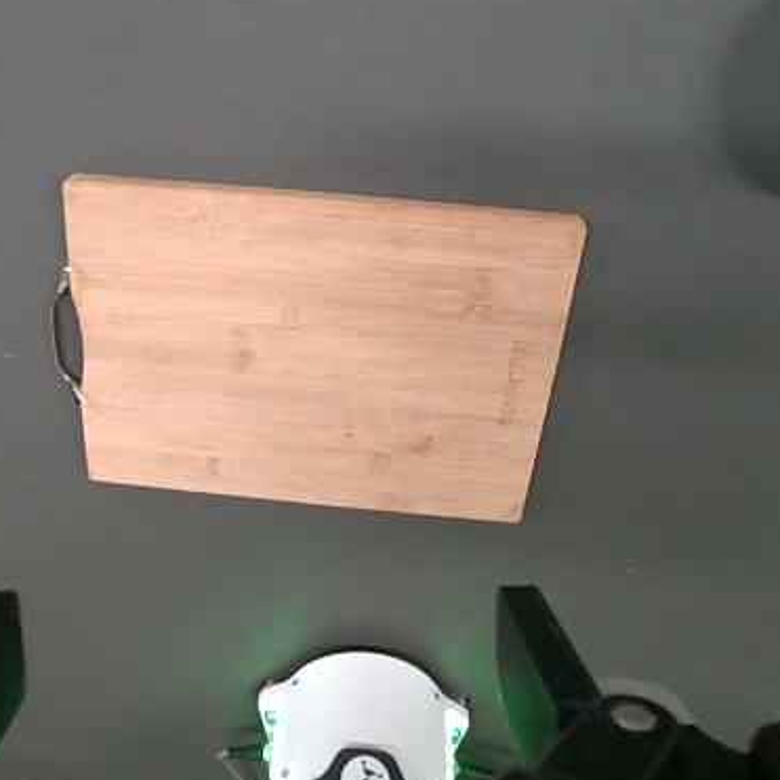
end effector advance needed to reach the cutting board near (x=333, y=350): 15.5 in
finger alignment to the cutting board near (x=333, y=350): 0.9 in right and 0.6 in up
